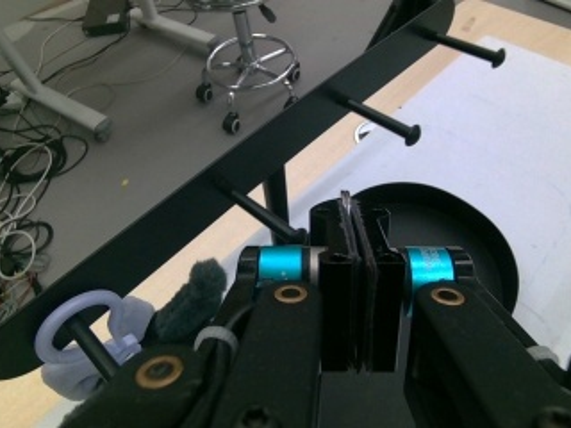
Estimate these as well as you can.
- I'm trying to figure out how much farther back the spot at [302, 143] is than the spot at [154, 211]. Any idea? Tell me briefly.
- It's 0.038 m deeper.
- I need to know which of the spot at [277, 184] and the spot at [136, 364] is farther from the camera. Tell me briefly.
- The spot at [277, 184] sits farther back.
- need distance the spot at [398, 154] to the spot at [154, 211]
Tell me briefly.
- Estimated: 0.311 m.
